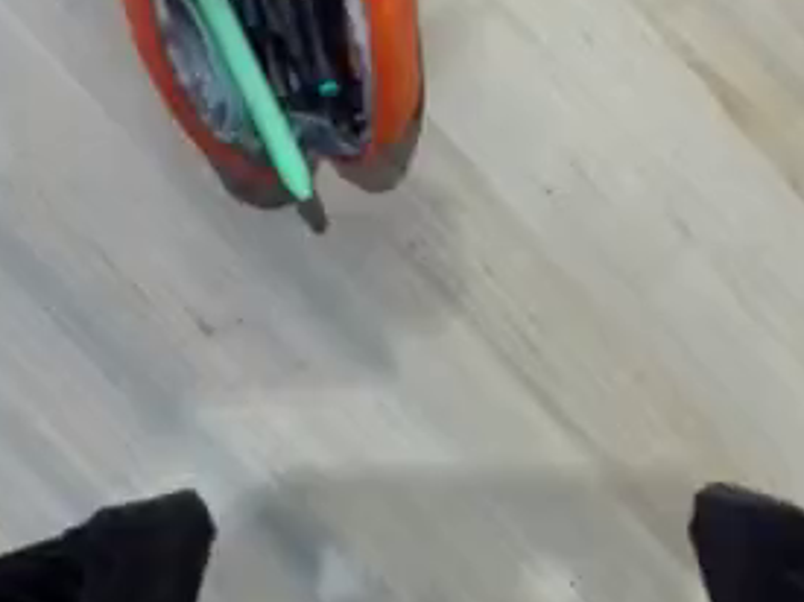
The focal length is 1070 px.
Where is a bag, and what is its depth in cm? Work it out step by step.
Position in the image: (369, 51)
Edge pixels: (150, 83), (422, 83)
Span in the image = 422 - 150 = 272 px
Real span ≈ 8.5 cm
Distance from the camera = focal length · real span / span in the image = 1070 · 8.5 / 272 = 33.4 cm
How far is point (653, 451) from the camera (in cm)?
43.0
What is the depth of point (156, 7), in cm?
31.6
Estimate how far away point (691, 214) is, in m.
0.429
